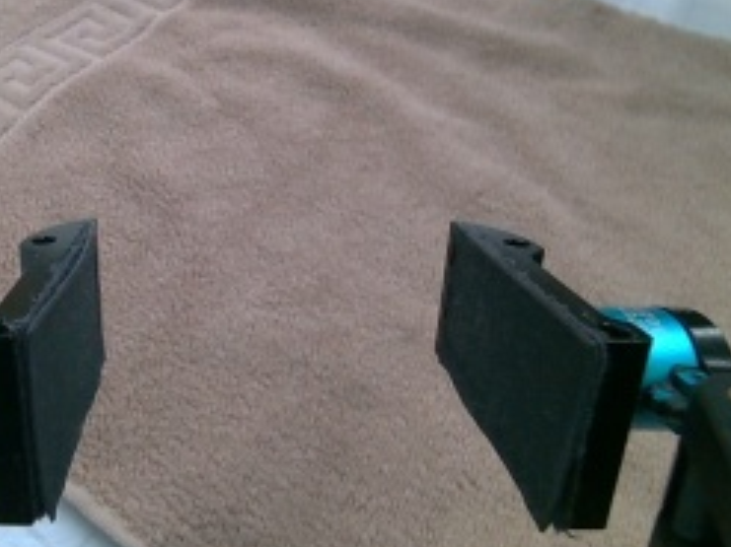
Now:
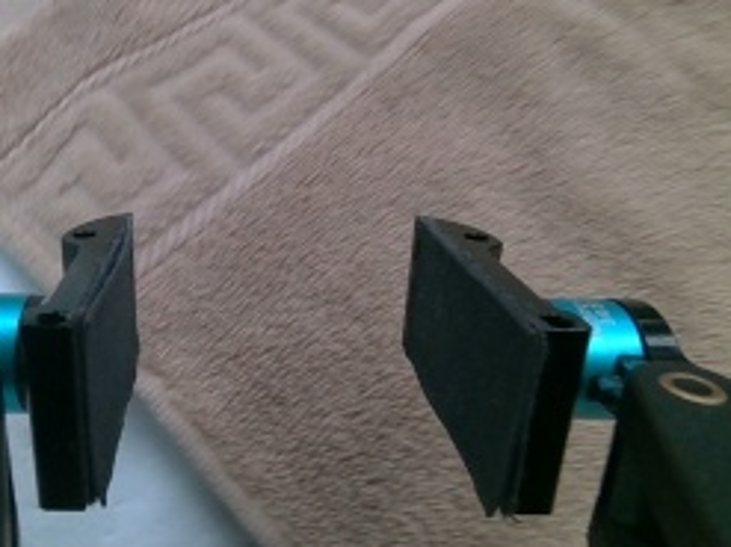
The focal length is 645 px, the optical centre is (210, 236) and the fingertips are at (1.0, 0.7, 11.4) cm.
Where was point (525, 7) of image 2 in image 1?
[124, 70]
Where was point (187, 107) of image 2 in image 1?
out of view
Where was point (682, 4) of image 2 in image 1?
[224, 60]
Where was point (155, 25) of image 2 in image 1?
out of view
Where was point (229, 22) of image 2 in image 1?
out of view
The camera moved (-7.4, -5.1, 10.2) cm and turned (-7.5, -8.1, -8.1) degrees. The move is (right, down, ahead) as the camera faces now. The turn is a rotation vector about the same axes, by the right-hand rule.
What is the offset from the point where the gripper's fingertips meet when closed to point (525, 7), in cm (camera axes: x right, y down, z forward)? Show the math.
Same point in image 1: (124, 70)
Lens distortion: small
Without the rotation = (124, 70) rotated by (7.5, 8.1, 8.1) degrees = (245, -27)
Shift in x = 245 - 525 = -280 px
Pixels from centre = 245 - 210 = 35 px
Depth = (focal length · move right - pixels from centre · move ahead) / shift = (645 · (-7.4) - 35 · 10.2) / (-280) = (-4773 - 357) / (-280) = -5130 / (-280) = 18.3 cm
Right of the camera = (x - centre x) · depth / focal length = (525 - 210) · 18.3 / 645 = 8.9 cm
Down from the camera = (y - centre y) · depth / focal length = (7 - 236) · 18.3 / 645 = -6.5 cm
From the fingertips = (right, down, depth) - fingertips = (8.9, -6.5, 18.3) - (1.0, 0.7, 11.4) = (7.9, -7.2, 6.9) cm
Between the fingers? no
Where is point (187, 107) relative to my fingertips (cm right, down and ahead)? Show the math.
Same point in image 1: out of view, so can't triangulate
Depth by eye ≈ 16.6 cm
Right of the camera = (x - centre x) · depth / focal length = (187 - 210) · 16.6 / 645 = -0.6 cm
Down from the camera = (y - centre y) · depth / focal length = (107 - 236) · 16.6 / 645 = -3.3 cm
From the fingertips = (right, down, depth) - fingertips = (-0.6, -3.3, 16.6) - (1.0, 0.7, 11.4) = (-1.6, -4.0, 5.2) cm
Between the fingers? no
